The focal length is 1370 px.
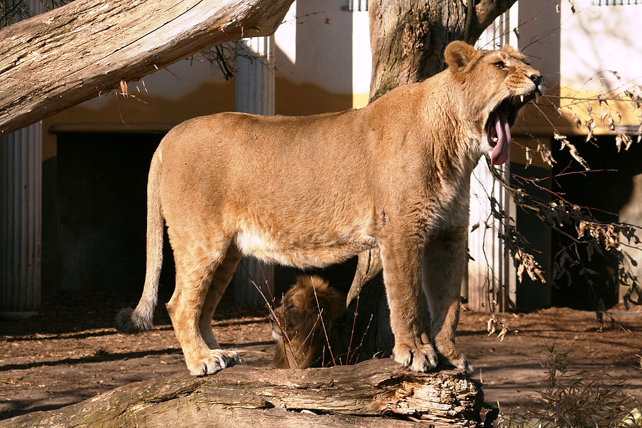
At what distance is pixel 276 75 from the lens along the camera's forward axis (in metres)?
24.3

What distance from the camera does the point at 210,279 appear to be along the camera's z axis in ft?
29.5

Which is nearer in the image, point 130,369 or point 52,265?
point 130,369

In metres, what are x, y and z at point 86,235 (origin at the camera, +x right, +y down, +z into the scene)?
(-4.73, 0.44, 27.75)

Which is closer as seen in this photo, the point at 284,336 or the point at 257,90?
the point at 284,336

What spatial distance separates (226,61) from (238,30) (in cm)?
1424

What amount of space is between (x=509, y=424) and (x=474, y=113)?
9.89 feet

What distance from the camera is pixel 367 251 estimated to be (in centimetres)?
1302

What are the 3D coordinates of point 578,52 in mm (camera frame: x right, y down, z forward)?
(4479, -2807, 23937)

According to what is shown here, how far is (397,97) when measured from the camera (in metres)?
8.68

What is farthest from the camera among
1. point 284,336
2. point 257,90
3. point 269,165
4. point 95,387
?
point 257,90

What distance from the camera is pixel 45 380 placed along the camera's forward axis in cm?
1533

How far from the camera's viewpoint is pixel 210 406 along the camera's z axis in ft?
26.6

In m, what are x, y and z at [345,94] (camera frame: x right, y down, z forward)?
(0.43, -2.15, 24.58)

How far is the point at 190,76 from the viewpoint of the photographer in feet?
78.8

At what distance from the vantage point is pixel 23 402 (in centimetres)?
1355

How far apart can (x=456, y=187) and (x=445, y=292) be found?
0.66 meters

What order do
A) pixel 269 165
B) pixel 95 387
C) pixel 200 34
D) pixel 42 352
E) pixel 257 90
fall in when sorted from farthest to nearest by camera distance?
pixel 257 90 > pixel 42 352 > pixel 95 387 > pixel 269 165 > pixel 200 34

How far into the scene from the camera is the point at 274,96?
24.0 metres

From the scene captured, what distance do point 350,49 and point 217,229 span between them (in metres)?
16.1

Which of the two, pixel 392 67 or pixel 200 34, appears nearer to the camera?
pixel 200 34

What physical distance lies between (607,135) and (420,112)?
16.7 metres

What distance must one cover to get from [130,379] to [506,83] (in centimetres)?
874
